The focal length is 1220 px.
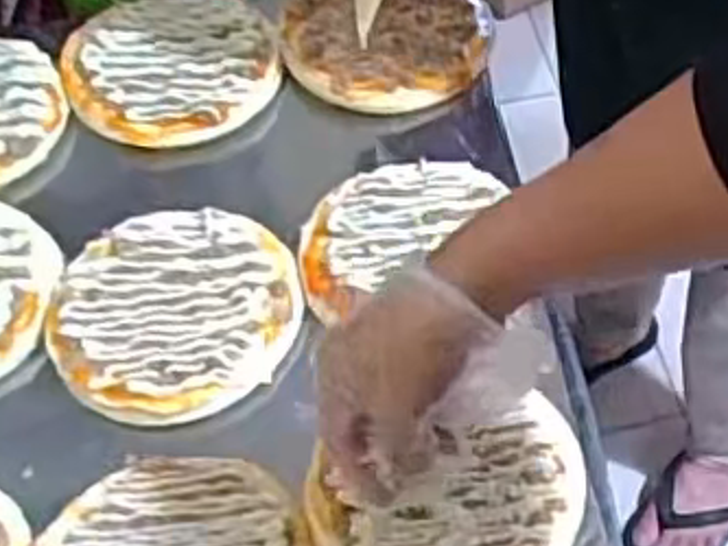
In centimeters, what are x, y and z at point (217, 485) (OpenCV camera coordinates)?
(-7.8, 11.6, 67.8)

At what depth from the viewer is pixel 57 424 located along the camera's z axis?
747 millimetres

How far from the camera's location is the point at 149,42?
91.1 centimetres

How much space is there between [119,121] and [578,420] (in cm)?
38.2

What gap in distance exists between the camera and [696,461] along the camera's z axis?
1.414 m

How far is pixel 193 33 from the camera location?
913 millimetres

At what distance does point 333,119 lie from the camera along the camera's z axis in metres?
0.891

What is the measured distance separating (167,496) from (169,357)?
0.095 m

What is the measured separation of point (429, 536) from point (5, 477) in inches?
10.18

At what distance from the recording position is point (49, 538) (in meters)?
0.668

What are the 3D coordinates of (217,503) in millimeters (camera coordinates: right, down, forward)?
(-77, 124, 670)

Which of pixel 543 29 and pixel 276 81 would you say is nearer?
pixel 276 81

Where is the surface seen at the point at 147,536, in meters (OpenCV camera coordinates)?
(-0.112, 0.138, 0.661)

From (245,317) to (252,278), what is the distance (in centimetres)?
2.9

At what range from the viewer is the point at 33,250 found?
809mm

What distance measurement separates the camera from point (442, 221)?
2.550 ft

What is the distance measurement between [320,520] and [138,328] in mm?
176

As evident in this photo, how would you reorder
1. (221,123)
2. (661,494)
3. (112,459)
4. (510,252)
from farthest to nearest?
(661,494), (221,123), (112,459), (510,252)

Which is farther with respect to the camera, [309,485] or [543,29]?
[543,29]

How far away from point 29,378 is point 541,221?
0.392 meters

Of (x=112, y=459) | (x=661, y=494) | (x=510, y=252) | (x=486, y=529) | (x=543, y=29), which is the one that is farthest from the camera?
(x=543, y=29)

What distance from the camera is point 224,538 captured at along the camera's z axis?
2.148 ft

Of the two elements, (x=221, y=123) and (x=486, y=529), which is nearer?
(x=486, y=529)
